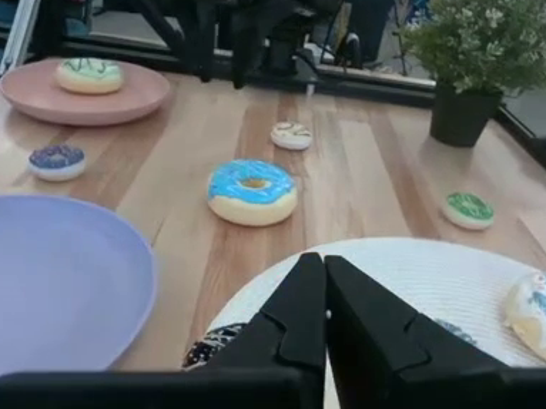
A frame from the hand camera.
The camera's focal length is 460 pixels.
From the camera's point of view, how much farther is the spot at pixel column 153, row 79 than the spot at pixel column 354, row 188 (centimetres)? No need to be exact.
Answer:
The depth of the spot at pixel column 153, row 79 minus the depth of the spot at pixel column 354, row 188 comes out to 15 cm.
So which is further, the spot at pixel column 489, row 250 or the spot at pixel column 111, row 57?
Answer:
Of the spot at pixel column 489, row 250 and the spot at pixel column 111, row 57, the more remote from the camera is the spot at pixel column 111, row 57.
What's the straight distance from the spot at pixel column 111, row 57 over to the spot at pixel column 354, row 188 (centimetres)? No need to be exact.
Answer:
The distance of the spot at pixel column 111, row 57 from the spot at pixel column 354, row 188 is about 47 cm.
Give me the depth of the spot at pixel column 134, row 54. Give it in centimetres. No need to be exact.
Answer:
From the look of it, the spot at pixel column 134, row 54 is 74 cm from the camera.
